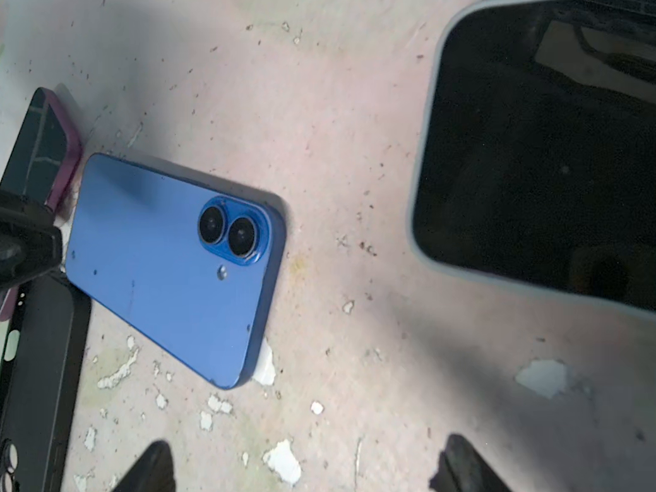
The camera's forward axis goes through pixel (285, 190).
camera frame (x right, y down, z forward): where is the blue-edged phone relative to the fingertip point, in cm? -5.6, -3.6, 9.9
